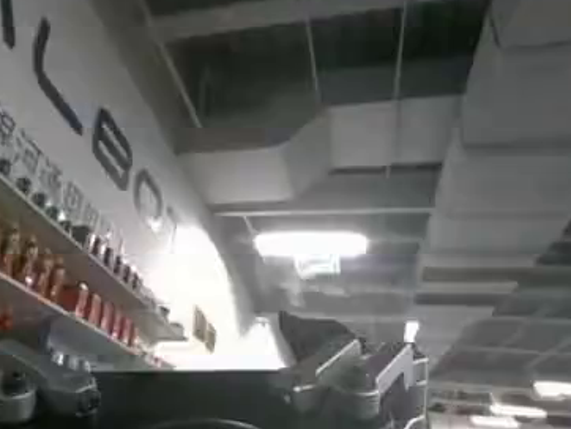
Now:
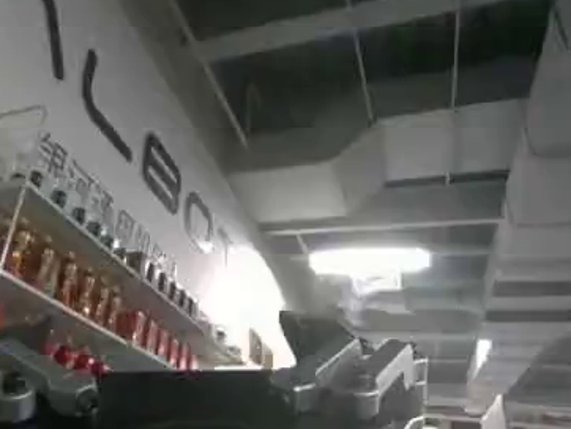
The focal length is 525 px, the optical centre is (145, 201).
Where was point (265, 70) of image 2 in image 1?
[221, 52]
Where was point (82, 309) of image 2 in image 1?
[24, 280]
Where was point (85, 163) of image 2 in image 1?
[34, 133]
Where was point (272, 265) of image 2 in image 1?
[218, 245]
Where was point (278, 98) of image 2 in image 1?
[232, 81]
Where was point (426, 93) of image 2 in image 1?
[372, 85]
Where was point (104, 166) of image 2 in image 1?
[53, 138]
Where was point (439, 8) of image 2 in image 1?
[387, 3]
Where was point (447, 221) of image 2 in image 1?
[384, 209]
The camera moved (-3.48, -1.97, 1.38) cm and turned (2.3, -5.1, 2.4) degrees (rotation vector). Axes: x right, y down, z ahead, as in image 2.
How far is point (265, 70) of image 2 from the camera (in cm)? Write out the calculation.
In image 1: (221, 52)
Lens distortion: small
With the camera's turn undone = (221, 52) rotated by (-2.3, 5.1, -2.4) degrees = (262, 68)
Disparity in x = 262 − 265 = -3 px, too small to triangulate
Depth by eye ≈ 518.6 cm
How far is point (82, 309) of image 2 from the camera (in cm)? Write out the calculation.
In image 1: (24, 280)
Lens distortion: small
With the camera's turn undone = (24, 280) rotated by (-2.3, 5.1, -2.4) degrees = (75, 304)
Disparity in x = 75 − 82 = -7 px, too small to triangulate
Depth by eye ≈ 227.2 cm
